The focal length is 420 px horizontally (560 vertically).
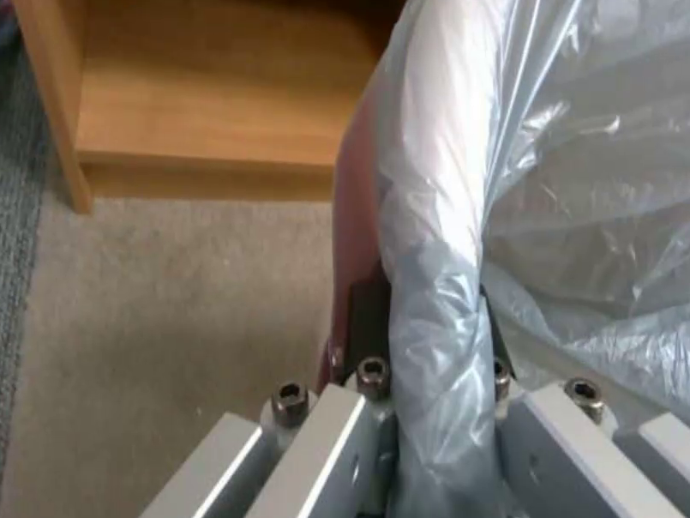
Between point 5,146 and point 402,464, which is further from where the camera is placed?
point 5,146

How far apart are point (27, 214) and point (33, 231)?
0.02 m

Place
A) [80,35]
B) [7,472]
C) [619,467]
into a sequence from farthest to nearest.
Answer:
1. [80,35]
2. [7,472]
3. [619,467]

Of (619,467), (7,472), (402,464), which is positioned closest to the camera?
(619,467)

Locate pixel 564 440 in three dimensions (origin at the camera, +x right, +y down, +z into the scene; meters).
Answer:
(0.040, 0.025, 0.075)

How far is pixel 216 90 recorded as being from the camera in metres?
0.46

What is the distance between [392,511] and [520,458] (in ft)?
0.10

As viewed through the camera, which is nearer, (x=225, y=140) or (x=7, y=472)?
(x=7, y=472)

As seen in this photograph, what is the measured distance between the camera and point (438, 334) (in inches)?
3.56

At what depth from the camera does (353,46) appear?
55.2 centimetres

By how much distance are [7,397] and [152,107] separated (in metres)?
0.23

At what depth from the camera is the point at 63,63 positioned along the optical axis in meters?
0.35

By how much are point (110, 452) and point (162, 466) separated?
4.3 cm

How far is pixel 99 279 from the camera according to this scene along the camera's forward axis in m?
0.42

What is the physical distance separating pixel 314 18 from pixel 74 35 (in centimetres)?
27.2

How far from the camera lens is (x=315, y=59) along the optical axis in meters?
0.52

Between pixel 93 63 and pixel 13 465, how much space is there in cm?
27.8

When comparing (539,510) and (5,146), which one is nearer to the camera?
(539,510)

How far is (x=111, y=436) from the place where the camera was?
0.37 metres

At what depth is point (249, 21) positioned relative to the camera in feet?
1.69

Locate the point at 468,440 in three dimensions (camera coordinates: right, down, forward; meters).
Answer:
(0.026, 0.029, 0.088)

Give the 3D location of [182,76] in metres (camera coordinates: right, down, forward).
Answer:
(-0.169, -0.143, 0.450)

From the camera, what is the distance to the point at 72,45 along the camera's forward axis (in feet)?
1.26
